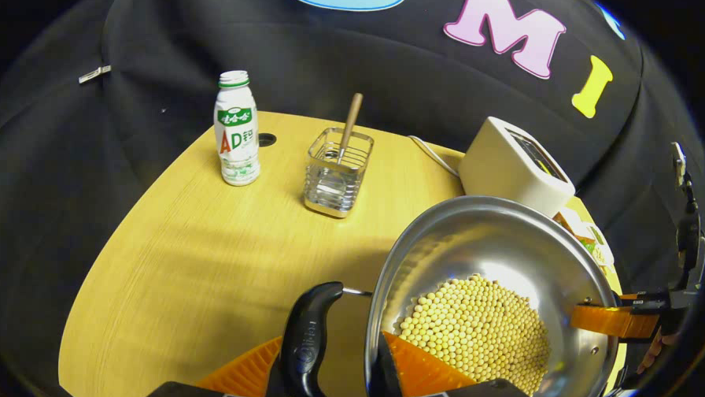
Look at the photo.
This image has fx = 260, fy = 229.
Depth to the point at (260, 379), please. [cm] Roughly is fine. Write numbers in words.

Seven centimetres

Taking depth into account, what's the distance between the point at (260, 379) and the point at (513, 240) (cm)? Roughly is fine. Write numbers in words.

Twenty-five centimetres

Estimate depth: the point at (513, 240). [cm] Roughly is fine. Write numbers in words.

Twenty-one centimetres

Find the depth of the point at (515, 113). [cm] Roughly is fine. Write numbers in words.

Sixty-one centimetres

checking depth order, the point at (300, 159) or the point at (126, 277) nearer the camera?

The point at (126, 277)

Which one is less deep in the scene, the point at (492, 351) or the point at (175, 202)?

The point at (492, 351)

